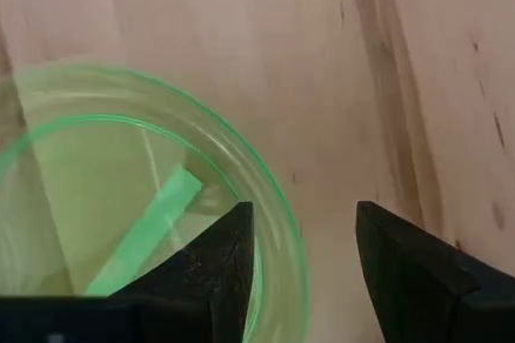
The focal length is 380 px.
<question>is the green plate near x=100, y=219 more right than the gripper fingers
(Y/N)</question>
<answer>N.</answer>
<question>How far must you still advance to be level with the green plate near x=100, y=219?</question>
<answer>The green plate near x=100, y=219 is 1.0 in ahead.</answer>
